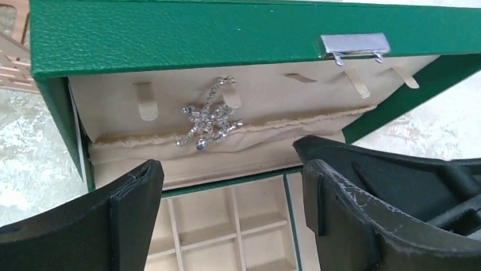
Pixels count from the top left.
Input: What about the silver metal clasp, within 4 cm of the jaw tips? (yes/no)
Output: No
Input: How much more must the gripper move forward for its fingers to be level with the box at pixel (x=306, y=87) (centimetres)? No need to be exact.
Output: 7
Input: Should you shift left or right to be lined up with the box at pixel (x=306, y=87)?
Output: right
